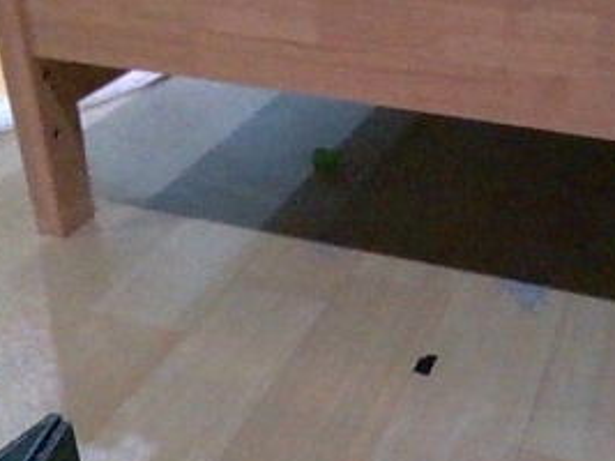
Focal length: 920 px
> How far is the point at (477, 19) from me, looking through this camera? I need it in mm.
842 millimeters
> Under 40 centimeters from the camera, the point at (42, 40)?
no
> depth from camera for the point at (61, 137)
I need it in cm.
113.2 centimeters
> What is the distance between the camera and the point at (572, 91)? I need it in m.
0.830 meters
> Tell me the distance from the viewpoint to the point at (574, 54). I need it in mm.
819 millimeters
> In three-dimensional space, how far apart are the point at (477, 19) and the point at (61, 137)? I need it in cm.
54.3 centimeters
